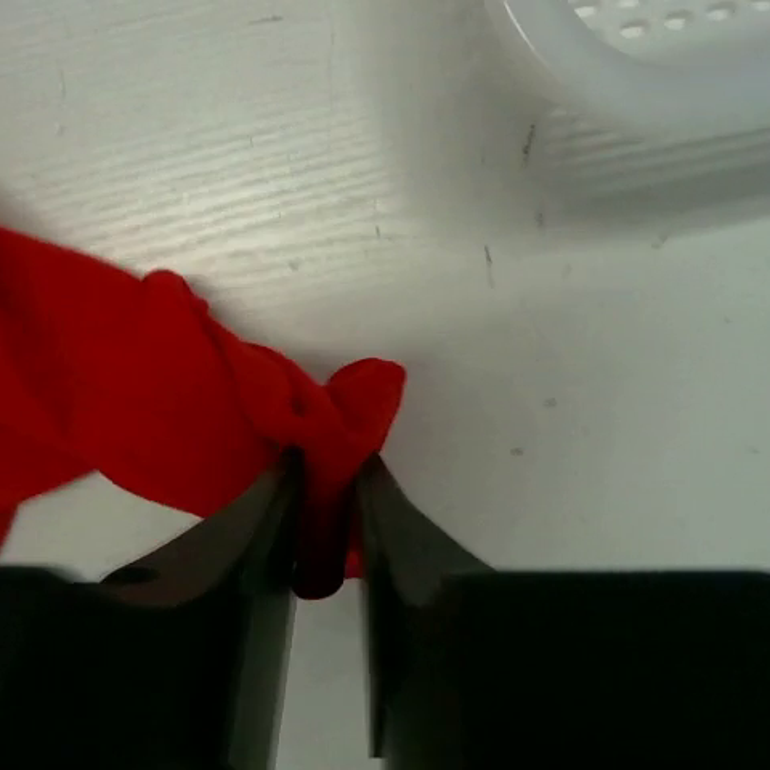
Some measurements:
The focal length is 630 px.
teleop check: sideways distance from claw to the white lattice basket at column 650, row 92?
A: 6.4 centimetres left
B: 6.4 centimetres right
B
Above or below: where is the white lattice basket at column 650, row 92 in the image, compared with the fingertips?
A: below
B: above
B
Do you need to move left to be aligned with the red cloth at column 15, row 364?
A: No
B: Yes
B
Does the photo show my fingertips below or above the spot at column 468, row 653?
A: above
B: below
A
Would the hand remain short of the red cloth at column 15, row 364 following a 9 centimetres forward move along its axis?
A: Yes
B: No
B
